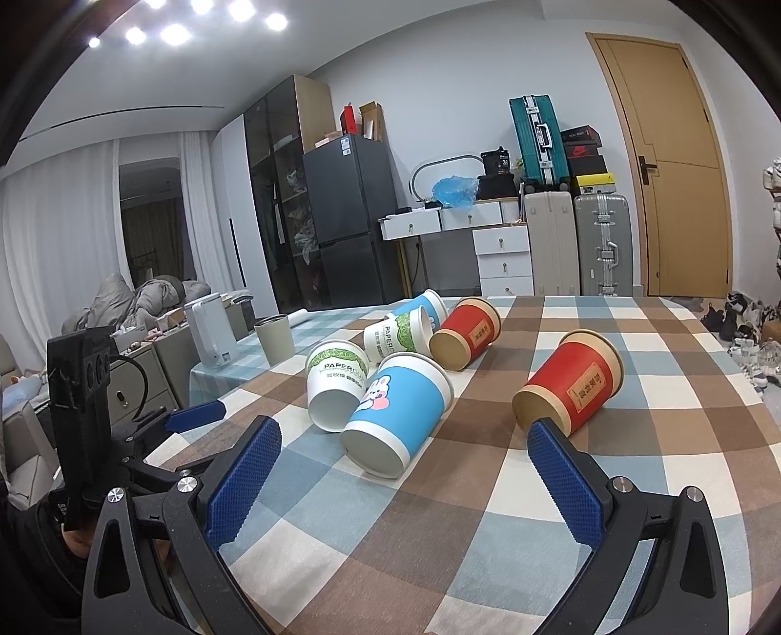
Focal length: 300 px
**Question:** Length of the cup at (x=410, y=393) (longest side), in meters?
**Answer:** 0.103 meters

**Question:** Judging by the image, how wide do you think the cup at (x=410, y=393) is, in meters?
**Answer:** 0.056 meters

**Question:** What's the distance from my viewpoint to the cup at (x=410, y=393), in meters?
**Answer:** 0.219 meters

